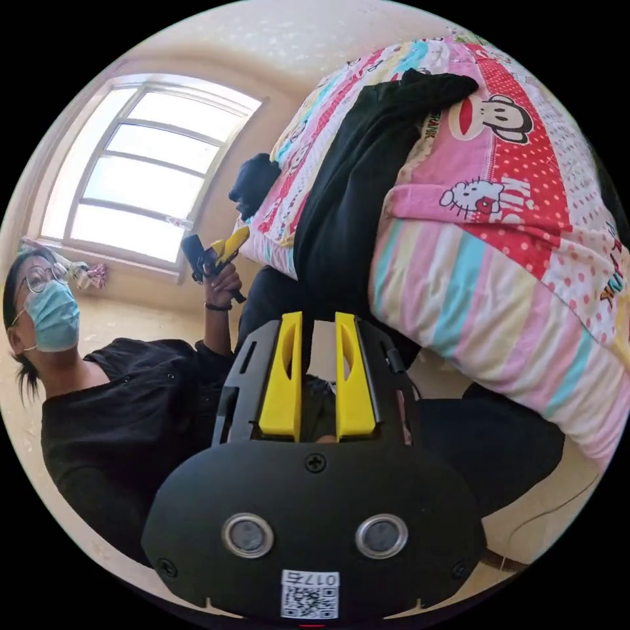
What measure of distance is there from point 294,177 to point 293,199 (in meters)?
0.143

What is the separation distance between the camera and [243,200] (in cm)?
72.8

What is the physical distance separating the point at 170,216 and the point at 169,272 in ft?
1.589

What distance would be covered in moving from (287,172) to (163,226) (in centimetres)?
133.4

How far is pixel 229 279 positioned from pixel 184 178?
1.560 meters

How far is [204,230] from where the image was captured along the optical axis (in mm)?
1281

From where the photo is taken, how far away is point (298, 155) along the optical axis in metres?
0.547

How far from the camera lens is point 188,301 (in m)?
1.406

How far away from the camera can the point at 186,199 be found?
3.730ft

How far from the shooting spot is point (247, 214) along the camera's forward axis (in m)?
0.782

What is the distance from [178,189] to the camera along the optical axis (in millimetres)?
1051

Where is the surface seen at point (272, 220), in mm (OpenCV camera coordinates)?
(-145, -333, 544)

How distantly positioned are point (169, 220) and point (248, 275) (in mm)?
886

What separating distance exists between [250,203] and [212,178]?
893 mm

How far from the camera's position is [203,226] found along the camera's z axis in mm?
1260

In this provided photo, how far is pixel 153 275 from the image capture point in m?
1.146

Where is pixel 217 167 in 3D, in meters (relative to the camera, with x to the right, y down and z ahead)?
(-0.810, -1.262, 1.060)

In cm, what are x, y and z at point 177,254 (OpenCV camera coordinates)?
(-117.2, -56.9, 123.7)
